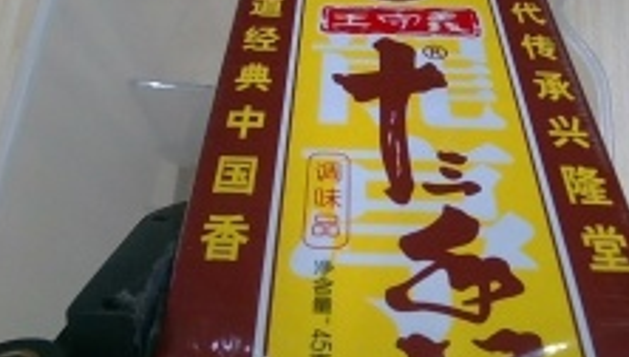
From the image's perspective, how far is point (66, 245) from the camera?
15.3cm

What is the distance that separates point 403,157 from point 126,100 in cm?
12.4

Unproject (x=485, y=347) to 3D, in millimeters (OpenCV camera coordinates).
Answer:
(18, 17, 61)

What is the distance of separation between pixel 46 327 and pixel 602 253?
127 millimetres

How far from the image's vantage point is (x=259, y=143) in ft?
0.261

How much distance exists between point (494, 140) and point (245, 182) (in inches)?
1.27

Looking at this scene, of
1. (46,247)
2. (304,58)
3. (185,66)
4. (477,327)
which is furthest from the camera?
(185,66)

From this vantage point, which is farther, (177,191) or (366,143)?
(177,191)

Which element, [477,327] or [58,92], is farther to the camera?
[58,92]

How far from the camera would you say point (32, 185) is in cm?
13.8

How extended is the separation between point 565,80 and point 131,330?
0.066m

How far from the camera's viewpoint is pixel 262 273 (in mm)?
67

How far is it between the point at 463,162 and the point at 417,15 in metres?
0.033

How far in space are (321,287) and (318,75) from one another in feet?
0.115

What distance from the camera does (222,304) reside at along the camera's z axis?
65mm

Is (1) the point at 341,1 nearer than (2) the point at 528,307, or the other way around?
(2) the point at 528,307

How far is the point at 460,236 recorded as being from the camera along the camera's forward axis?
0.227ft

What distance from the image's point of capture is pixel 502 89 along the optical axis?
0.086 metres

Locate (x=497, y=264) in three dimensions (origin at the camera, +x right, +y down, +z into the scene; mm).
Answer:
(20, 10, 67)

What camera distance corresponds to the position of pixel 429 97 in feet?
0.277

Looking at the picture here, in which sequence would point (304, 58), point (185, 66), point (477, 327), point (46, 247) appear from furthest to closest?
point (185, 66)
point (46, 247)
point (304, 58)
point (477, 327)

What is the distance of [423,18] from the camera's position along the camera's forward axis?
98 mm

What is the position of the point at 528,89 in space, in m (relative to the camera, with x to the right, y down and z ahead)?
(0.030, -0.012, 0.086)
